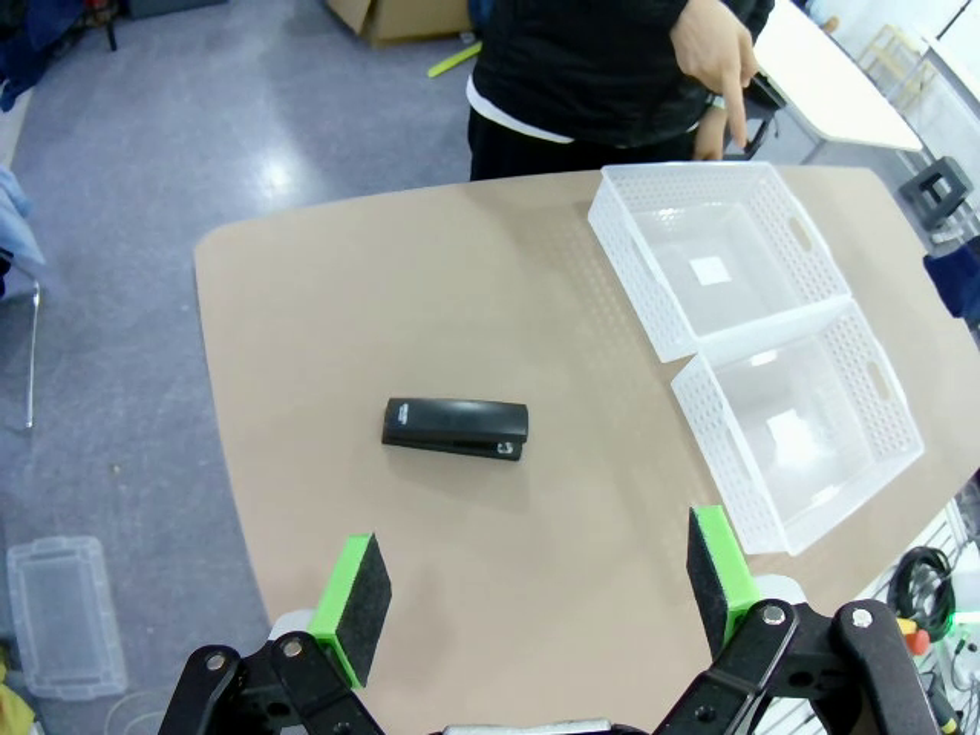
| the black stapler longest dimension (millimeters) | 113 |
